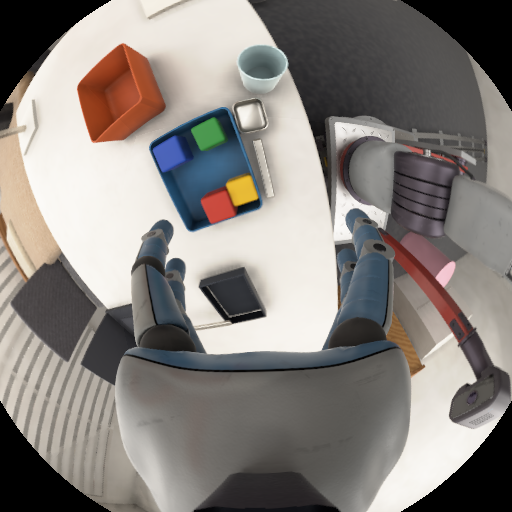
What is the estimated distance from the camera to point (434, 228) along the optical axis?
0.545ft

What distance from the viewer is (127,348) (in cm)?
44.6

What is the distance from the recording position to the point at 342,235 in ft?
1.519

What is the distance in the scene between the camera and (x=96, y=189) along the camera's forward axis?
0.232 m

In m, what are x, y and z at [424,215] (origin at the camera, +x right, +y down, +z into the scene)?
(0.251, -0.060, 0.174)

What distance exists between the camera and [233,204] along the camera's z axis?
0.236 meters

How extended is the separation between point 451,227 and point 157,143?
0.436m

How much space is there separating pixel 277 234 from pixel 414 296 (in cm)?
179.7

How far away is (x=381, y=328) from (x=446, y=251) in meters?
2.680

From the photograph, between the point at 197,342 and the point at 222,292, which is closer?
the point at 197,342

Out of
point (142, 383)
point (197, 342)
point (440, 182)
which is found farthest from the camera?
point (440, 182)

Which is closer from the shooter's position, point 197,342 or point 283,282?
point 197,342

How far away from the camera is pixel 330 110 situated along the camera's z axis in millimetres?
707

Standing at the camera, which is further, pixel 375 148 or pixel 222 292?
pixel 222 292

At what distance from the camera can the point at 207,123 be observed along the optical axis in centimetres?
16.9

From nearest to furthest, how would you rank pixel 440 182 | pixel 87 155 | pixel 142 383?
pixel 142 383
pixel 440 182
pixel 87 155

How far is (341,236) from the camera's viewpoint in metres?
0.465

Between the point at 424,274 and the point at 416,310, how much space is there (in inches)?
57.16

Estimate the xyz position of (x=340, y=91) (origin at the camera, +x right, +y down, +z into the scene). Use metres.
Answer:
(0.491, -0.956, 0.626)

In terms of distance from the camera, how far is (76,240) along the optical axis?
0.288 metres

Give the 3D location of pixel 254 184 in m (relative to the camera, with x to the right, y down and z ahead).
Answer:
(-0.002, -0.094, 0.220)

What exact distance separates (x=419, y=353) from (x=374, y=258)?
6.611 feet

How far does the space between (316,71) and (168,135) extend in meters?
1.064
